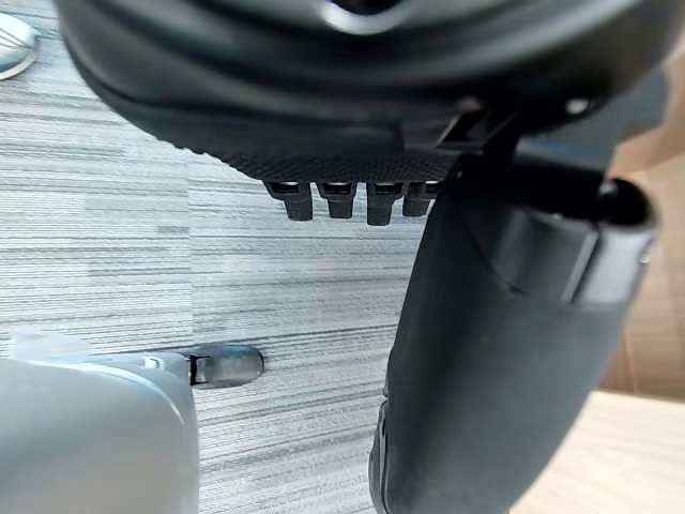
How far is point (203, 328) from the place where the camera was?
55.9 centimetres

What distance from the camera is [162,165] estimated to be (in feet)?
1.893

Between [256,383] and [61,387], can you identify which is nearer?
[61,387]

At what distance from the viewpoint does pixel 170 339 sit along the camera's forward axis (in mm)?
540

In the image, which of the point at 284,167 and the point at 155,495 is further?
the point at 155,495

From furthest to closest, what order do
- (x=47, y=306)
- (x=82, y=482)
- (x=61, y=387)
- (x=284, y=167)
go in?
(x=47, y=306)
(x=61, y=387)
(x=82, y=482)
(x=284, y=167)

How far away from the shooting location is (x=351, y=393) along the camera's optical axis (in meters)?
0.629

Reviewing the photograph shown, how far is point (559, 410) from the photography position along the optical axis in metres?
0.057

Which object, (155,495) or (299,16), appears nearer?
(299,16)

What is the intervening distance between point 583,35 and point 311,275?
0.609 m

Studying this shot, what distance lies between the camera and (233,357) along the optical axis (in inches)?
21.48

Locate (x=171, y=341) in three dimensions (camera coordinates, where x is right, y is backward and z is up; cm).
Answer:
(-31.1, -54.1, -11.5)

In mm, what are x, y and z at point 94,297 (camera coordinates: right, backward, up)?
(-419, -515, -40)

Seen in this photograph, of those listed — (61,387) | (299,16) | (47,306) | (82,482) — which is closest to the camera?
(299,16)

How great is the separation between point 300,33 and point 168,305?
602mm

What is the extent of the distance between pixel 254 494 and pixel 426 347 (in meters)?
0.635

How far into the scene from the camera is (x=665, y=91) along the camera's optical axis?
1.84 inches

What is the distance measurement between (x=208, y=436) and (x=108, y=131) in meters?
0.547

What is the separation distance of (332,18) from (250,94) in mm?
15

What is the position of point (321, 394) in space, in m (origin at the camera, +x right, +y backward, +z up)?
(-0.068, -0.609, -0.230)

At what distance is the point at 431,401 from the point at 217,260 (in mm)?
585

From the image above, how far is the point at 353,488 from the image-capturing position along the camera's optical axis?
60.4 centimetres

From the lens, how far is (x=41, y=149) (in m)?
0.522
